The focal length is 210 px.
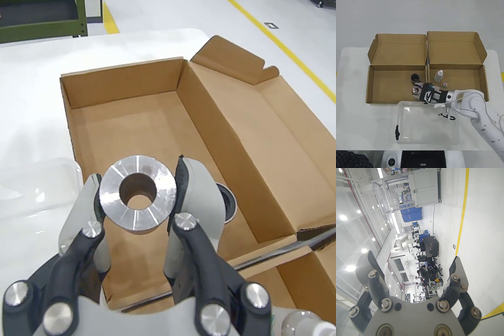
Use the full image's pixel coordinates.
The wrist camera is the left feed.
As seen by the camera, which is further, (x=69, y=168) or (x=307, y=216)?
(x=307, y=216)

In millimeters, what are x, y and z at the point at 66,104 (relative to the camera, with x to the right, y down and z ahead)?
(-154, -96, 302)

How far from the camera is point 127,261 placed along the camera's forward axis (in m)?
0.254

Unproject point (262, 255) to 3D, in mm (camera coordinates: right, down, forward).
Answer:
(96, 90, 220)

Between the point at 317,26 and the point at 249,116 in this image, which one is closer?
the point at 249,116

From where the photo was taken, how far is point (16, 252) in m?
0.238

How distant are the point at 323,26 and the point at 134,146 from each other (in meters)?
3.205

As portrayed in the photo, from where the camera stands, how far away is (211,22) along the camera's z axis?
6.394 feet

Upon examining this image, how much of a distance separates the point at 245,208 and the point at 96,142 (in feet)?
0.814

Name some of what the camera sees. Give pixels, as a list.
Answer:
- sleeve (226, 203)
- metal ring (140, 215)

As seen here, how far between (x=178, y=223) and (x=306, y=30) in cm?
299.9

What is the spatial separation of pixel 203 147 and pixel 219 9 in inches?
94.68

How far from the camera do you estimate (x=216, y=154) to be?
0.343 m

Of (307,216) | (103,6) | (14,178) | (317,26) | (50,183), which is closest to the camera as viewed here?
(14,178)

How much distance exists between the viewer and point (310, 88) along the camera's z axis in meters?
1.652

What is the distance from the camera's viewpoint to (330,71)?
1.884 m

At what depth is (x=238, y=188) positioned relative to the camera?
1.022 ft

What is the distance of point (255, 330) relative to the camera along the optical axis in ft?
0.203
